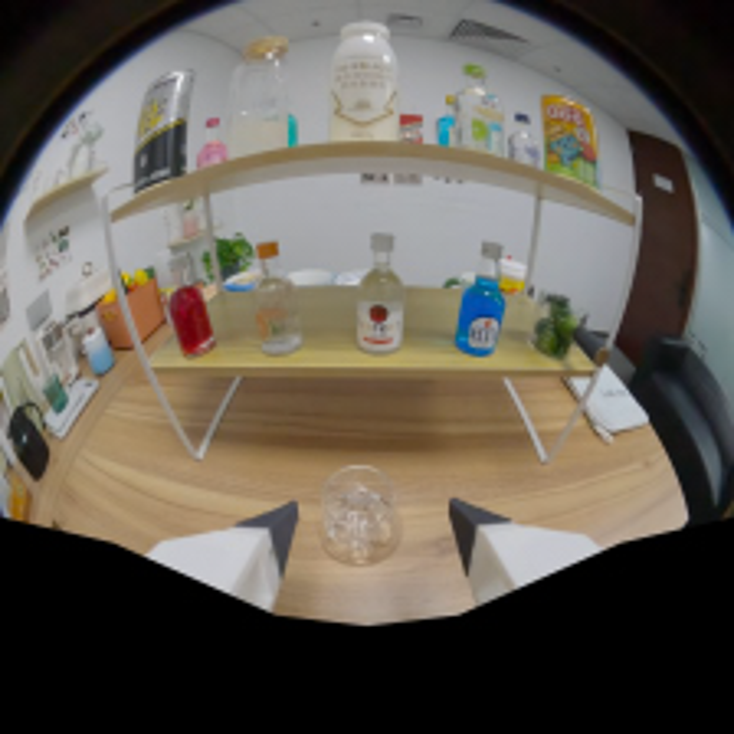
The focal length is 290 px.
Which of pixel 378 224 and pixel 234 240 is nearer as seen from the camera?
pixel 234 240

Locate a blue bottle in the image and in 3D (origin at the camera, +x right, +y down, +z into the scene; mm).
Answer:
[480,312], at (93, -46, 221)

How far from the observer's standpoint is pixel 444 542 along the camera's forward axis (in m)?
0.251

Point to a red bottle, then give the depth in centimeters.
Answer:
(191, 316), 22.5 centimeters

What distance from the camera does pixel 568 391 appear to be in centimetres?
44.3

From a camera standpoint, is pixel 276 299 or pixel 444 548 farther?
pixel 444 548

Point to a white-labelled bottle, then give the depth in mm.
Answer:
(381,299), 215 mm

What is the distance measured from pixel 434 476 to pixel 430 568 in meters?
0.118

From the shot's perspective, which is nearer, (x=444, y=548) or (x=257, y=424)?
(x=444, y=548)

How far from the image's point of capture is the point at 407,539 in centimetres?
25.7

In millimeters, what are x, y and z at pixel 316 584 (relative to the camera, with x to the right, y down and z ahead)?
(-49, 208, 214)

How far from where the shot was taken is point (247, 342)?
0.268m

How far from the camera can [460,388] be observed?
0.457 meters

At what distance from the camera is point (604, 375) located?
453 mm

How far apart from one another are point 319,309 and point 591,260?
105.17 inches

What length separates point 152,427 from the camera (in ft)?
1.207

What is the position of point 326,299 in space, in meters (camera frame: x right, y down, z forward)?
(-0.052, -0.087, 0.351)

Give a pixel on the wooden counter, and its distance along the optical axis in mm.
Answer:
(198, 476), 308 mm

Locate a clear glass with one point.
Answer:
(358, 512)

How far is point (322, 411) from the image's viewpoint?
1.362 feet

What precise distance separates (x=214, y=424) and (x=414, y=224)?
73.53 inches

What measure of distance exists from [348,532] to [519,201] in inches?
89.31

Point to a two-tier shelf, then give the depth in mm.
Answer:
(378, 358), 241 mm
